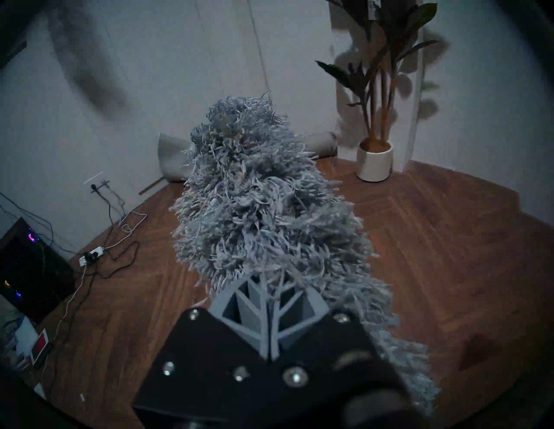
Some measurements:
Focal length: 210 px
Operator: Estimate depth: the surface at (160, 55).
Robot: 146.1 centimeters
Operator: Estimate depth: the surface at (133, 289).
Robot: 104.5 centimeters
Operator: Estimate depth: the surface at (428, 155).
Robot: 134.5 centimeters
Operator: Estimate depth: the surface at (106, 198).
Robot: 151.6 centimeters
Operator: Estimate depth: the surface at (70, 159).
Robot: 122.5 centimeters
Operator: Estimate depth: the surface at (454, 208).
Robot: 103.8 centimeters
